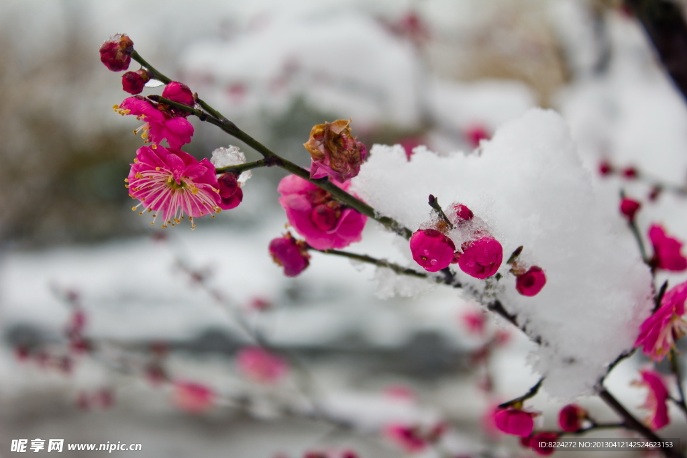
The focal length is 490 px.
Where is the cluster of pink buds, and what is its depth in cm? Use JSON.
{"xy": [444, 245], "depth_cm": 10.5}
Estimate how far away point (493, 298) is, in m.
0.128
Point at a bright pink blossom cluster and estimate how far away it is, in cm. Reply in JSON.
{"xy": [319, 214], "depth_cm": 12.2}
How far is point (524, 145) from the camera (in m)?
0.147
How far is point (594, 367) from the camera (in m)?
0.139
